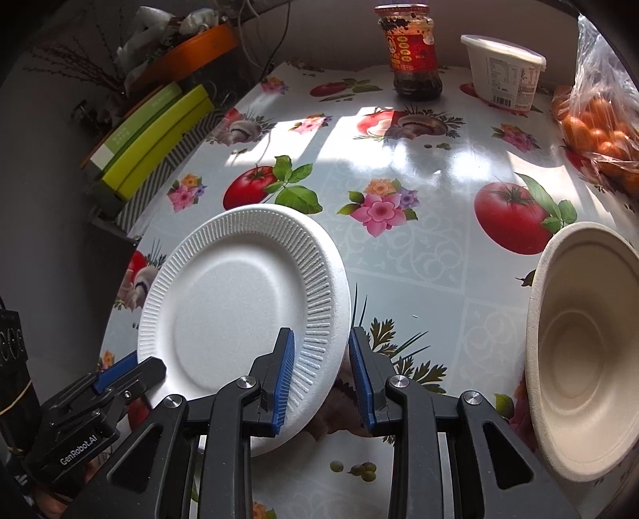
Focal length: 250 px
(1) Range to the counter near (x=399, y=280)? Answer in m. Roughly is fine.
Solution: 0.14
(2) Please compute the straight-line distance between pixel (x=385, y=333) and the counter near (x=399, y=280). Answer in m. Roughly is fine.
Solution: 0.03
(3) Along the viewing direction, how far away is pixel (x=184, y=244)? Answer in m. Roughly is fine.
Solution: 0.19
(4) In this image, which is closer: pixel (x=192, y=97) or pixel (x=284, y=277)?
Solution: pixel (x=284, y=277)
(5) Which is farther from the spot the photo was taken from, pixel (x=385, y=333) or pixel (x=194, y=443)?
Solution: pixel (x=385, y=333)
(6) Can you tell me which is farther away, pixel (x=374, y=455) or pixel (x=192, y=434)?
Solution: pixel (x=374, y=455)
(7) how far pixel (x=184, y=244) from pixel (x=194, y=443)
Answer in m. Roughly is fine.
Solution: 0.17
